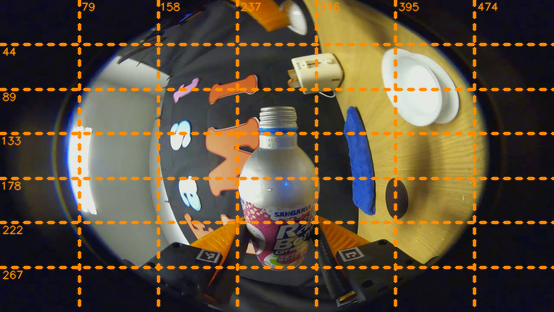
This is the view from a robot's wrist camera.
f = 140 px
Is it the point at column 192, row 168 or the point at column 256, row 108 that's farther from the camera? the point at column 192, row 168
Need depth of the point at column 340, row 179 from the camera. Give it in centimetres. 48.1 centimetres
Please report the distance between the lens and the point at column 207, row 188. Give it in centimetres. 66.7 centimetres
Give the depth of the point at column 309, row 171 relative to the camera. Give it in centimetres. 9.3 centimetres
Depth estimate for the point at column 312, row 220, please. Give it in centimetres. 10.1 centimetres
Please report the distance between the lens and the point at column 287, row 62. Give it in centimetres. 49.5 centimetres
